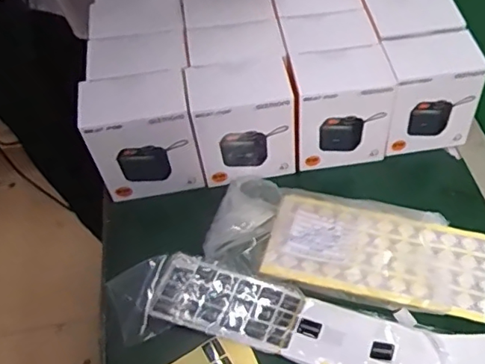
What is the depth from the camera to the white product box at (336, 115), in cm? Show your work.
Opposite edges: (343, 50), (343, 166)
True size parallel to the image plane ≈ 12.5 cm
Apparent size = 166 - 50 = 116 px
Focal length ≈ 520 px
Distance = focal length · true size / apparent size = 520 · 12.5 / 116 = 56.0 cm
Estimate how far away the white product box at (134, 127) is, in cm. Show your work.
Opposite edges: (126, 76), (148, 197)
True size parallel to the image plane ≈ 12.5 cm
Apparent size = √((148 - 126)² + (197 - 76)²) = 123 px
Distance = focal length · true size / apparent size = 520 · 12.5 / 123 = 52.8 cm
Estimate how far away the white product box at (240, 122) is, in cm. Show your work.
Opposite edges: (222, 63), (222, 185)
True size parallel to the image plane ≈ 12.9 cm
Apparent size = 185 - 63 = 122 px
Distance = focal length · true size / apparent size = 520 · 12.9 / 122 = 55.0 cm
